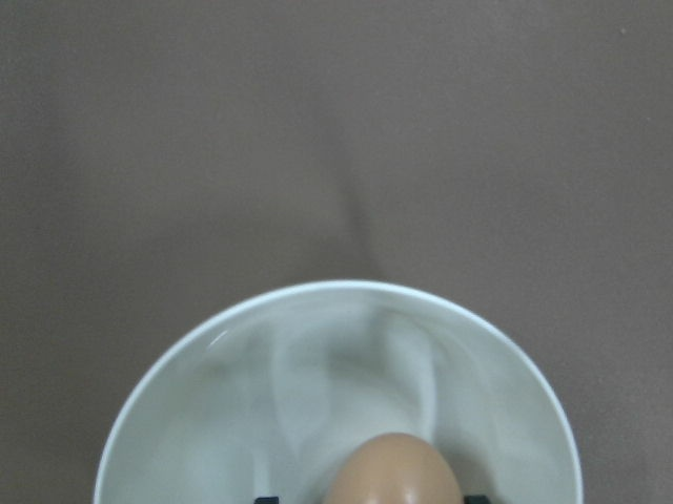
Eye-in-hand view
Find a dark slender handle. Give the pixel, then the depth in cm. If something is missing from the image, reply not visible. not visible
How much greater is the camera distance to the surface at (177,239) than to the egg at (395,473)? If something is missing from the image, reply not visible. 2 centimeters farther.
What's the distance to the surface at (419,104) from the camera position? Around 17 centimeters.
